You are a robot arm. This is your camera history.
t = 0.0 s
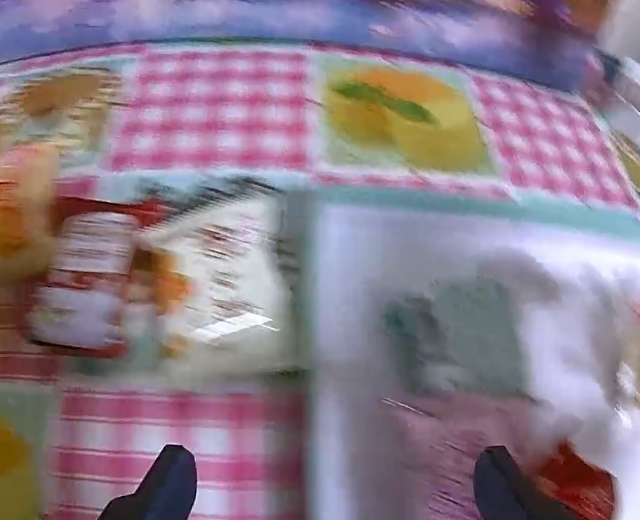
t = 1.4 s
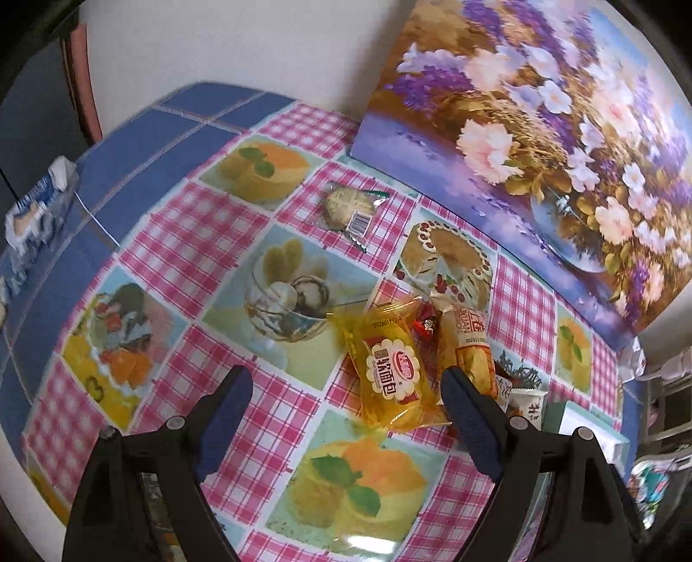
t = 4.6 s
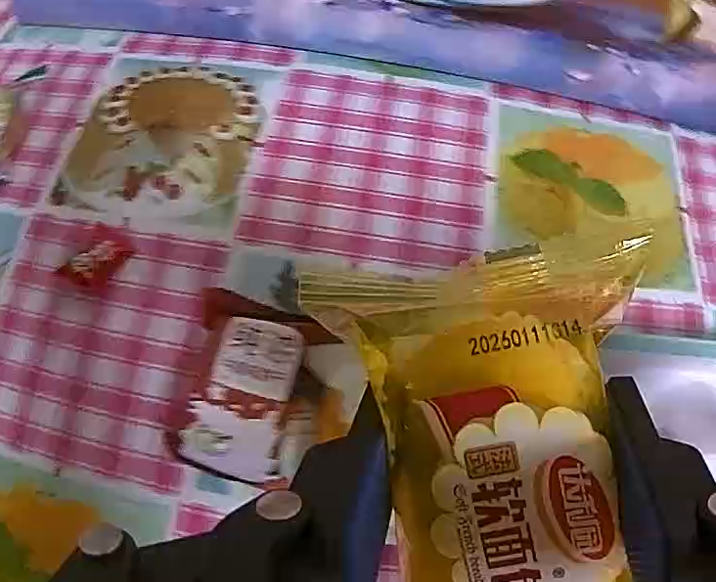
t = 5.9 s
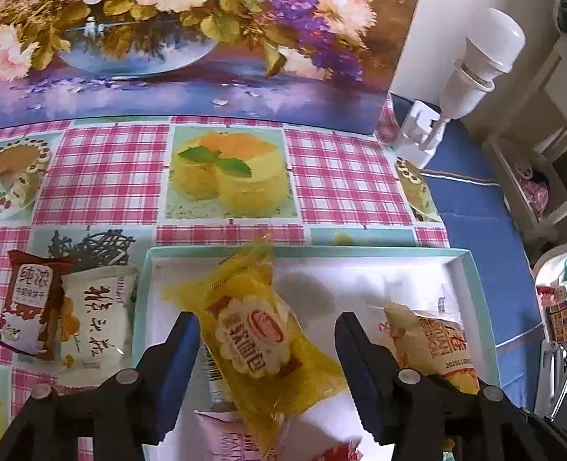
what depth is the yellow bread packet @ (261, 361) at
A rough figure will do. 13 cm
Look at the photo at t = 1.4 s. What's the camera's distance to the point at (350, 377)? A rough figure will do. 20 cm
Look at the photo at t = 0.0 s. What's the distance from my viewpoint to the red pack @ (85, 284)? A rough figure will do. 18 cm
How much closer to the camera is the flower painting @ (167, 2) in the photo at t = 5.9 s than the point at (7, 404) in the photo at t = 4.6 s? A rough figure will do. 5 cm
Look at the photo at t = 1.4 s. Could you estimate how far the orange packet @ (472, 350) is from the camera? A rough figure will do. 18 cm
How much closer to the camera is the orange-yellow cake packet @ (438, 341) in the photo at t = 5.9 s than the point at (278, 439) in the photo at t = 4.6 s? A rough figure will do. 9 cm
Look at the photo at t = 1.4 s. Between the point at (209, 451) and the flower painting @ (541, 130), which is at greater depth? the flower painting @ (541, 130)
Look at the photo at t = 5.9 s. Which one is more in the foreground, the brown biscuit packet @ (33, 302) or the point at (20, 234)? the brown biscuit packet @ (33, 302)
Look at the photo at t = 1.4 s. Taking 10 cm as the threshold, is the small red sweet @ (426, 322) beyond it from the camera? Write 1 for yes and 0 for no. 1
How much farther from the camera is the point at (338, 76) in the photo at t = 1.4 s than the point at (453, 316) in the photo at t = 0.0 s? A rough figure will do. 13 cm
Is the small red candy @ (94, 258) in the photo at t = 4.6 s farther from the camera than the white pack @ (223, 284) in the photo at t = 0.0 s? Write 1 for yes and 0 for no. 1
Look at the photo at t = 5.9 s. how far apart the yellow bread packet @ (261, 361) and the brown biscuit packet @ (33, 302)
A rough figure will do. 17 cm
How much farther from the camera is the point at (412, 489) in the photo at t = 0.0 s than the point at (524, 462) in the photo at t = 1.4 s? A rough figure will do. 9 cm
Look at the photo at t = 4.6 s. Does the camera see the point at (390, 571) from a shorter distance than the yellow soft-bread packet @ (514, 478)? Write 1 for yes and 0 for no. 0
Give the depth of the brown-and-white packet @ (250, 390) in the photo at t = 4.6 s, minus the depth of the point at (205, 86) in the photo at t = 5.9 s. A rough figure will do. -4 cm
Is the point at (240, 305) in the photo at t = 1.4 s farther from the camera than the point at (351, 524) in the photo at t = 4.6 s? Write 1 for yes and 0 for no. 1
